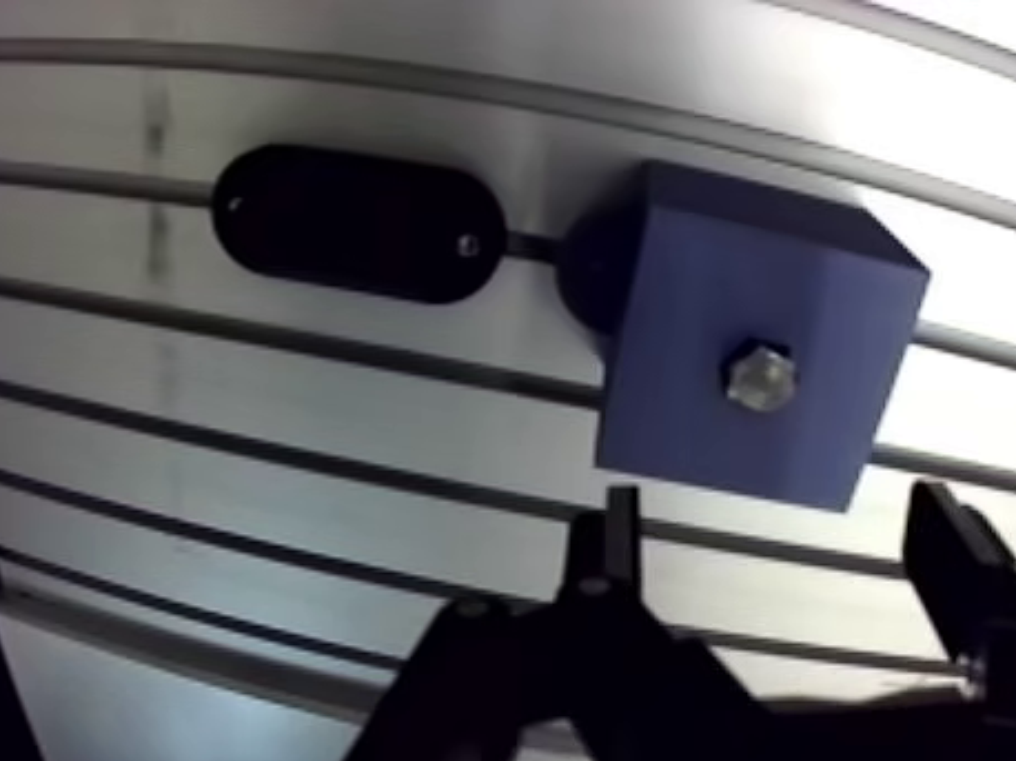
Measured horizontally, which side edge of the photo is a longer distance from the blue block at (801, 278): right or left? Left
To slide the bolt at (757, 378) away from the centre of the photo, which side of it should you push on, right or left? Left
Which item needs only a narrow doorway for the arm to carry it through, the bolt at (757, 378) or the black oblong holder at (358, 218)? The bolt
